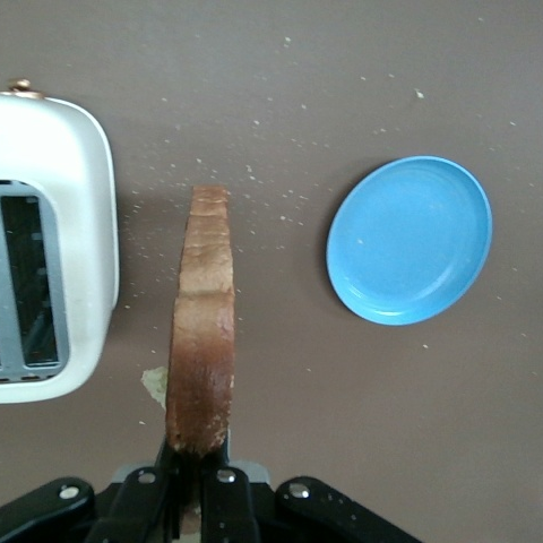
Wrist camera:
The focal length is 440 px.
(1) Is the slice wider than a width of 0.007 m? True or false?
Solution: True.
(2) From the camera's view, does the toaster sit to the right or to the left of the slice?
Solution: left
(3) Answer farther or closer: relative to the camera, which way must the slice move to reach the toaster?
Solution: farther
